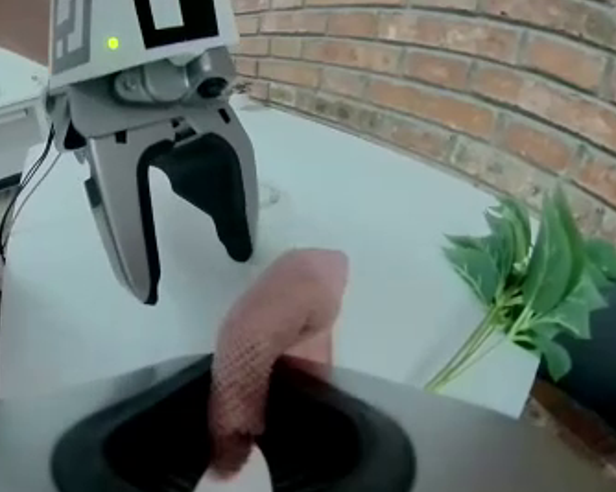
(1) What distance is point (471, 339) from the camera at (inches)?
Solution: 8.1 in
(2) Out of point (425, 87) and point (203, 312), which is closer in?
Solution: Point (203, 312)
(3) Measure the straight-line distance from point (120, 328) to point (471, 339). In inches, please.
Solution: 10.2 in
